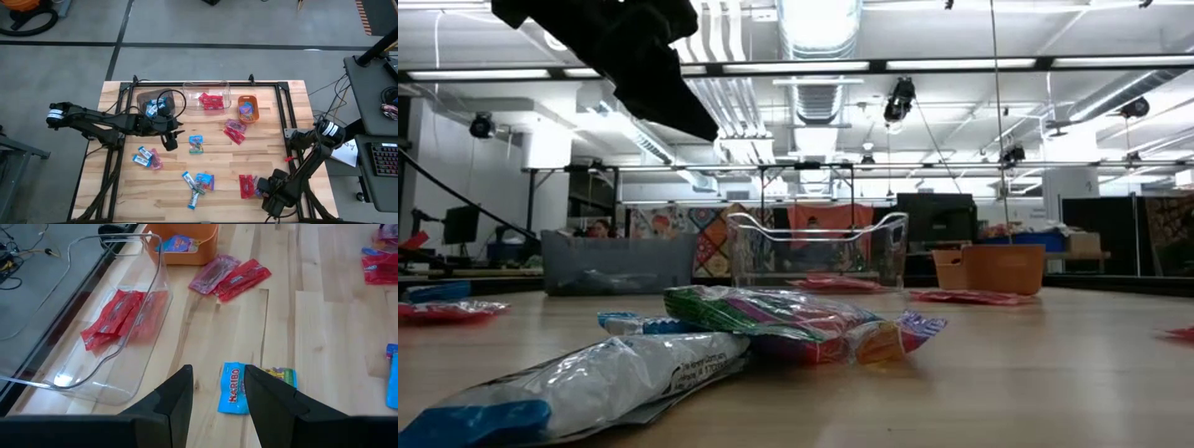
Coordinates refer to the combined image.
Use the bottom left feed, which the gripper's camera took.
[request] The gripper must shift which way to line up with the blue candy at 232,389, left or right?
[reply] right
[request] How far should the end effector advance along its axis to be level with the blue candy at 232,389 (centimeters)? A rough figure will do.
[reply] 13
